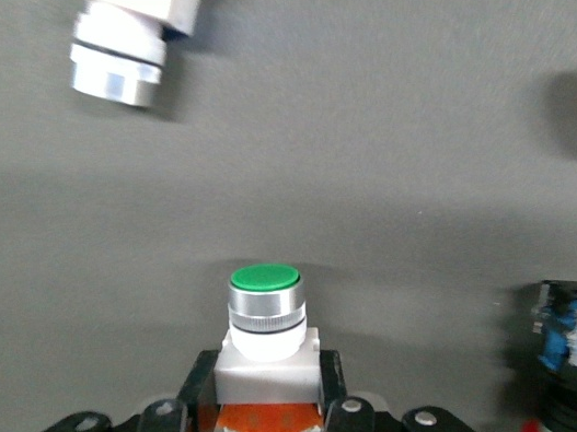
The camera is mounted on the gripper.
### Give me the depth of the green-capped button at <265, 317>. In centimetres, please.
14.1 cm

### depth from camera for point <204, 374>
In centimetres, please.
14.1 cm

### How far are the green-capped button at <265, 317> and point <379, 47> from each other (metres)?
0.106 m

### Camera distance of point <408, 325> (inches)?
7.2 in

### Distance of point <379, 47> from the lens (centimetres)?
15.8 cm

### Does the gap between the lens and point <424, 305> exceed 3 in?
Yes

